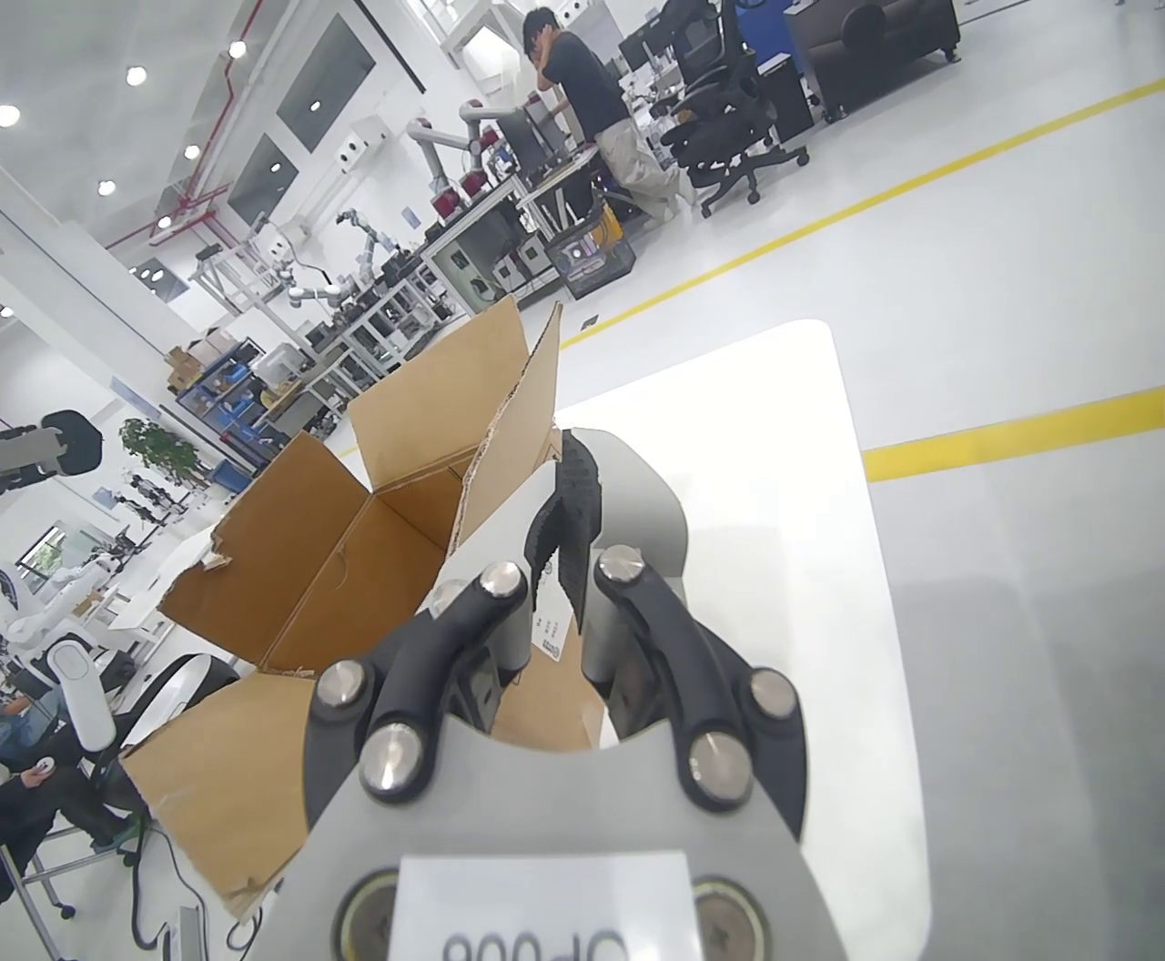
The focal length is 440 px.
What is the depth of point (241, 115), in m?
4.85
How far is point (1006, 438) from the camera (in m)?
0.89
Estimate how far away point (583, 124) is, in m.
2.50
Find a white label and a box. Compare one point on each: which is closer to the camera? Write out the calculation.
White label: pixel (616, 905), depth ≈ 4.3 cm
Box: pixel (317, 565), depth ≈ 48.9 cm
Depths: 4.3 < 48.9
Closer to the camera: white label
